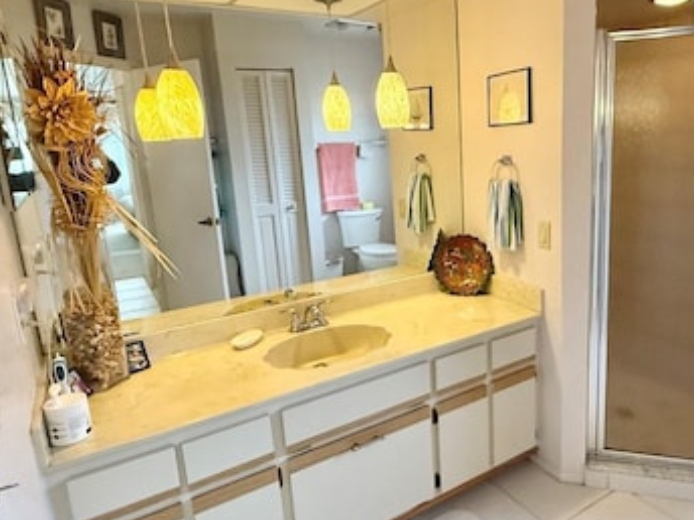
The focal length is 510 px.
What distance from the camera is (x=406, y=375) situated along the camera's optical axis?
6.15ft

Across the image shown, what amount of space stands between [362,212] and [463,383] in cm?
94

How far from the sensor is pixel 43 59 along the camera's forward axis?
1580mm

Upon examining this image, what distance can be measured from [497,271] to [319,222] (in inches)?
33.7

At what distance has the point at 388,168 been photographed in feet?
8.15

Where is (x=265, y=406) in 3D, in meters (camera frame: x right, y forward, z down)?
(-0.22, 1.66, 0.44)

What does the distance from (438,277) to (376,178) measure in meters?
0.57

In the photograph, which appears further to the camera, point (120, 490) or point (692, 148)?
point (692, 148)

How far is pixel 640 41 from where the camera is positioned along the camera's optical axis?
191cm

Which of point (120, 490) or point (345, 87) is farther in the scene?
point (345, 87)

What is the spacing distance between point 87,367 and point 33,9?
1131mm

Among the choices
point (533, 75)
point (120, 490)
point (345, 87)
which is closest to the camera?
point (120, 490)

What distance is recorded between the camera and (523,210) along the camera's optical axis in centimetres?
212

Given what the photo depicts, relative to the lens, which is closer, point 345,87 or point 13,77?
point 13,77

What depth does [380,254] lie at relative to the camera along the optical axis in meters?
2.55

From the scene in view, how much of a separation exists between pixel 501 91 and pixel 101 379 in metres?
1.80

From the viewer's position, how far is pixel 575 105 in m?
1.81

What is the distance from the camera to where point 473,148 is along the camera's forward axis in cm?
232

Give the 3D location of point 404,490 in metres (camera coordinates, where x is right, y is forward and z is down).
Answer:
(0.24, 1.96, 0.87)

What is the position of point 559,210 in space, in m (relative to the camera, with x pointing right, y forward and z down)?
(0.87, 1.94, -0.20)

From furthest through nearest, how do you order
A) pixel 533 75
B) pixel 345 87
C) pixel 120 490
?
pixel 345 87
pixel 533 75
pixel 120 490

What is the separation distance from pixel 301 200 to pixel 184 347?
758 mm

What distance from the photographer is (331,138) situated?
7.65 ft
